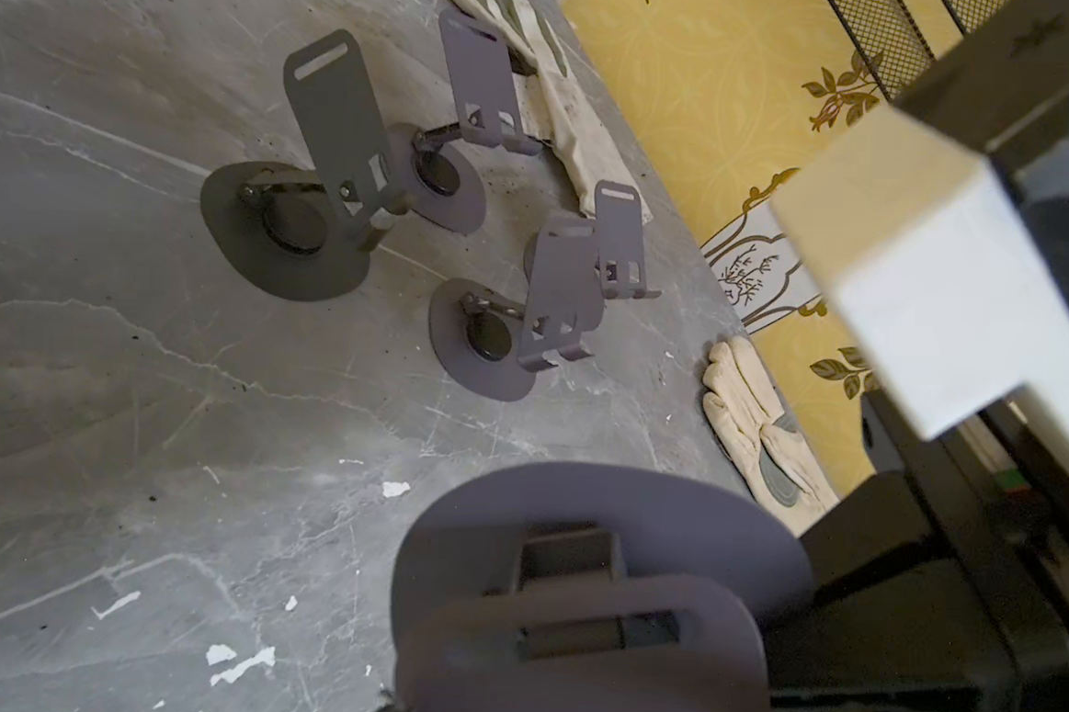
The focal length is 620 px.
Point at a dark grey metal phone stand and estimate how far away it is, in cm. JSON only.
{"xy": [291, 220], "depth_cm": 33.6}
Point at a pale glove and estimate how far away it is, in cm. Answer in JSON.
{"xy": [751, 420], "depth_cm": 60.4}
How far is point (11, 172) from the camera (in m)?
0.256
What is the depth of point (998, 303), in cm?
6.9
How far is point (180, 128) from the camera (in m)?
0.318
